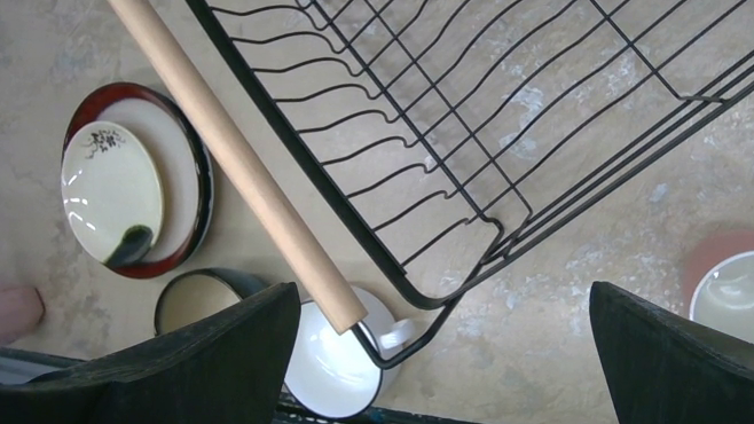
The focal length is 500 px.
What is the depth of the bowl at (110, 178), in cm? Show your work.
True size ≈ 14.9 cm
Edge pixels: (104, 121), (120, 265)
Size in pixels = sqrt((120 - 104)^2 + (265 - 121)^2) = 145 px
Depth = focal length * true size / size in pixels = 500 * 14.9 / 145 = 51.4 cm
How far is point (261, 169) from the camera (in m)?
0.258
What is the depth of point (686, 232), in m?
0.372
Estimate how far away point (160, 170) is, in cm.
49.5
